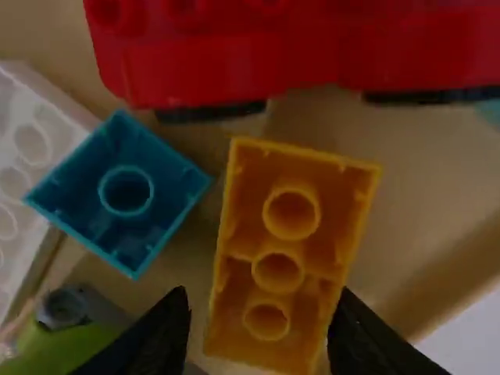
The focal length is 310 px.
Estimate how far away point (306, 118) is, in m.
0.084
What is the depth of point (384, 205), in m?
0.088
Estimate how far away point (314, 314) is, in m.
0.082
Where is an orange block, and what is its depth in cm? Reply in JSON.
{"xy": [277, 270], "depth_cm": 7.8}
